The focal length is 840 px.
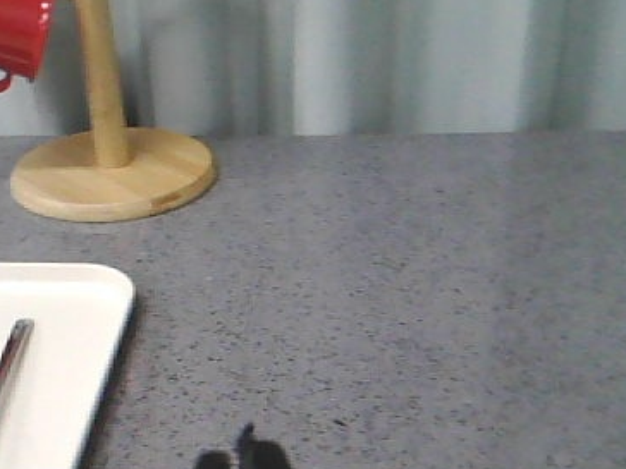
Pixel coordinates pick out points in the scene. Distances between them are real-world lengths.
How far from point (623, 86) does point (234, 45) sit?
30.1cm

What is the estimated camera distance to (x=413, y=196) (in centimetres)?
59.4

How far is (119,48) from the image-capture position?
667mm

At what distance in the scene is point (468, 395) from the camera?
406 mm

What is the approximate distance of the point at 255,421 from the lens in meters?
0.384

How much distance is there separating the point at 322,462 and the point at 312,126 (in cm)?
38.0

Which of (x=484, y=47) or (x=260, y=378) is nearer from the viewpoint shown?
(x=260, y=378)

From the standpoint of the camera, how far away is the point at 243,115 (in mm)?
701

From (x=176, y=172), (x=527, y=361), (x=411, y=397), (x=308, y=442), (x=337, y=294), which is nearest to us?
(x=308, y=442)

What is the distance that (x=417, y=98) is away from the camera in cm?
69.3

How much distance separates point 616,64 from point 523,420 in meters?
0.385

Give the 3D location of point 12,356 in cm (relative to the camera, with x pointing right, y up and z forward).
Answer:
(-15.1, -6.1, 41.3)

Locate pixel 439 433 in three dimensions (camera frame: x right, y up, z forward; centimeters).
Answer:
(5.6, -8.9, 38.2)

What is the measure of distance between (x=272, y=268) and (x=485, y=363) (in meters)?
0.141

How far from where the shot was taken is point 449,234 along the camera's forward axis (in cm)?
54.7

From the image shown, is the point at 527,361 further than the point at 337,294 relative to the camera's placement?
No

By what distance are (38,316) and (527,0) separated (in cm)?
42.1

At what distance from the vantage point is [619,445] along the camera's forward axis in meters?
0.379

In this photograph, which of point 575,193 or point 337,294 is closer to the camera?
point 337,294

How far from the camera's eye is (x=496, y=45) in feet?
2.190

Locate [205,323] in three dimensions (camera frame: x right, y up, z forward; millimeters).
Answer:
(-58, -48, 453)

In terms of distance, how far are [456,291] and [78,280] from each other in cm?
21.6

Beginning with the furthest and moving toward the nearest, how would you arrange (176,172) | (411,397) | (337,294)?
(176,172) > (337,294) > (411,397)
